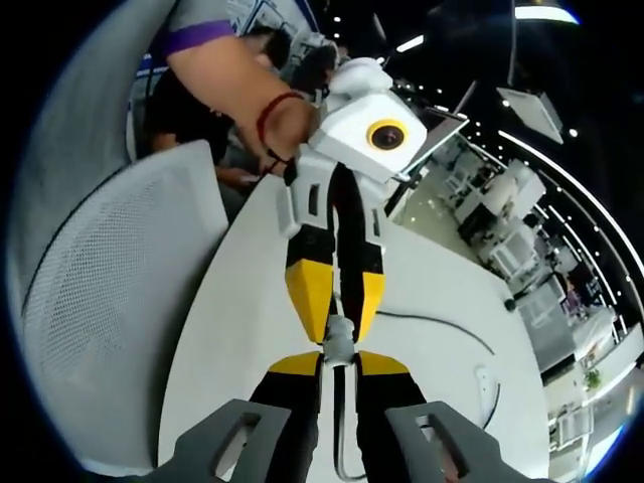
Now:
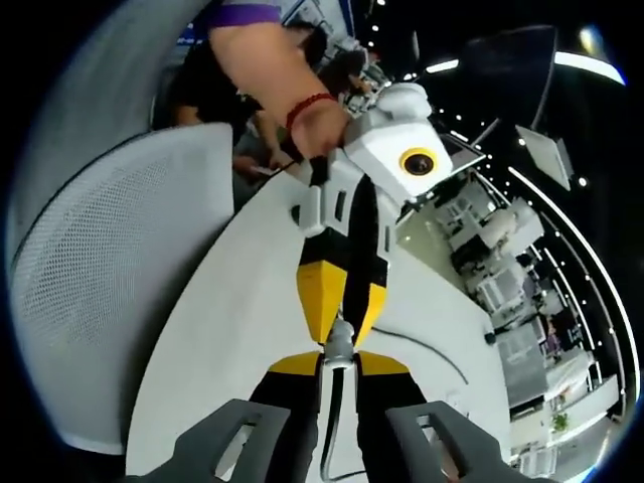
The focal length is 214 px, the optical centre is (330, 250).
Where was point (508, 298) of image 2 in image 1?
[522, 261]
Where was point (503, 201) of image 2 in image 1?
[500, 166]
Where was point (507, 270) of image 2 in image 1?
[516, 233]
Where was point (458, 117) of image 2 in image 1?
[439, 90]
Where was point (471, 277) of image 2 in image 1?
[482, 246]
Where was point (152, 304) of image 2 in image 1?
[163, 326]
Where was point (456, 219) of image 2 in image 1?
[457, 192]
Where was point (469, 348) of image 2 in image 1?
[490, 318]
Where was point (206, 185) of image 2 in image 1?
[196, 203]
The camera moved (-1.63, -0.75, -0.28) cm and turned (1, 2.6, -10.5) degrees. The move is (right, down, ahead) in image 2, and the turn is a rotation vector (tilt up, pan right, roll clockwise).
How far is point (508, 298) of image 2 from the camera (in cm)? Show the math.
In image 1: (522, 261)
Lens distortion: too large to triangulate
Estimated depth ≈ 204.3 cm
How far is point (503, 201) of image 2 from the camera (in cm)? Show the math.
In image 1: (500, 166)
Lens distortion: too large to triangulate
Estimated depth ≈ 375.1 cm
